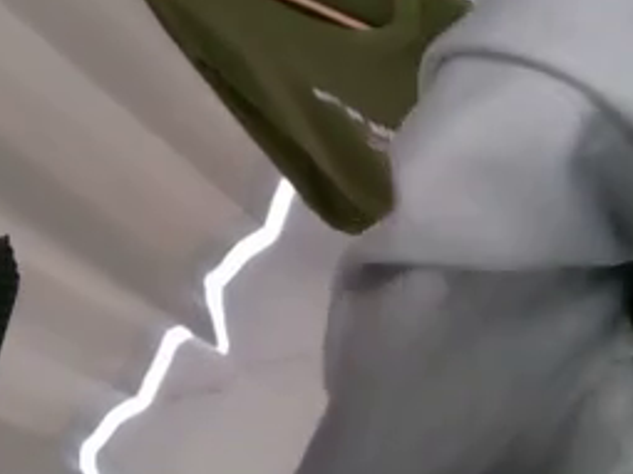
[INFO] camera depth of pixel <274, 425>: 1.4 meters.
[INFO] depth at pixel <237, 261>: 1.6 meters.
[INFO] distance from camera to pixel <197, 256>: 1.5 meters.
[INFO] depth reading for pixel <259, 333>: 1.5 meters.
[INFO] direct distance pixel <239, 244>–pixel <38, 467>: 0.6 meters.
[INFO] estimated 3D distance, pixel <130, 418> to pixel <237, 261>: 0.4 meters.
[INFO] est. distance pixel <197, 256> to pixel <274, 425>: 0.3 meters.
